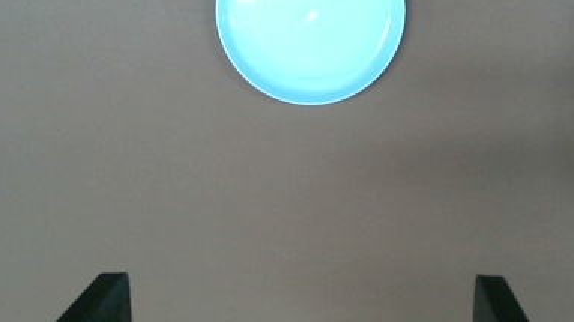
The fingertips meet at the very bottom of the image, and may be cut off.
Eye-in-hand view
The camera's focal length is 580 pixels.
Input: Is the light blue plate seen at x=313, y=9 inside 21 centimetres of the manipulator's finger tips?
Output: No.
